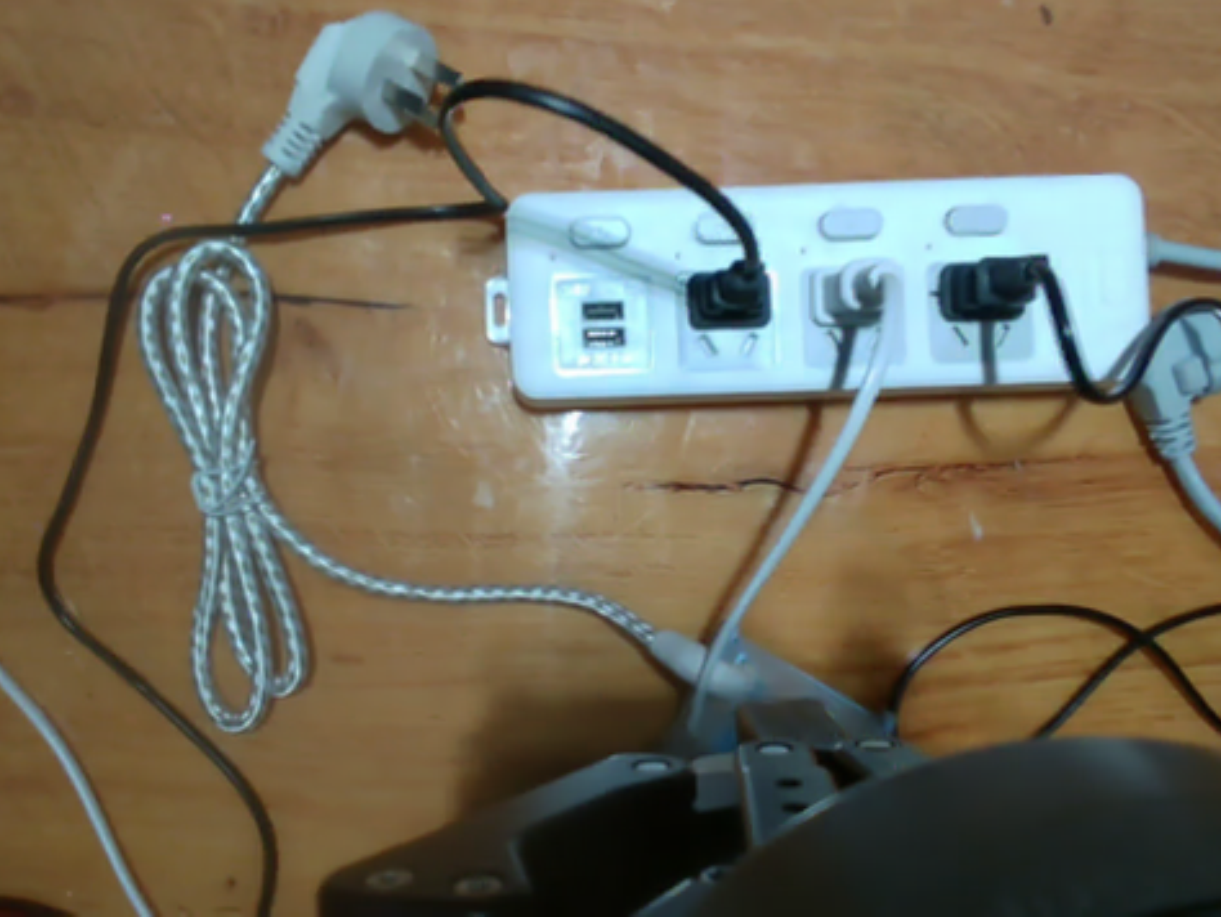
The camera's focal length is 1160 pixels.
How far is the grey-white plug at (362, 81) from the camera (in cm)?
39.9
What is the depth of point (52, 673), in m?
0.408
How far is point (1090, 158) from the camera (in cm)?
42.6
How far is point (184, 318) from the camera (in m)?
0.399
